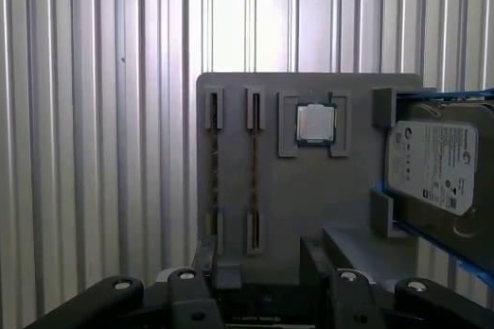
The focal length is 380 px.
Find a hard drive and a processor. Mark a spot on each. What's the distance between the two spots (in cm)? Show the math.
Hard drive: pixel (446, 175), depth ~ 25.0 cm
Processor: pixel (313, 124), depth ~ 32.7 cm
Gap across the image ~ 8.1 cm
Depth gap = 32.7 - 25.0 = 7.7 cm
Total distance = sqrt(gap across the image**2 + depth gap**2) = sqrt(8.1**2 + 7.7**2) = 11.2 cm
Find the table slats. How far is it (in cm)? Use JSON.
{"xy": [71, 137], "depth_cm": 34.2}
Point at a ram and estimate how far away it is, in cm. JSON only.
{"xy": [254, 175], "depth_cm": 33.8}
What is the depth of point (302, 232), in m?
0.345
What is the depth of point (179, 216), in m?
0.349
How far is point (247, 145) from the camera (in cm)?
33.8
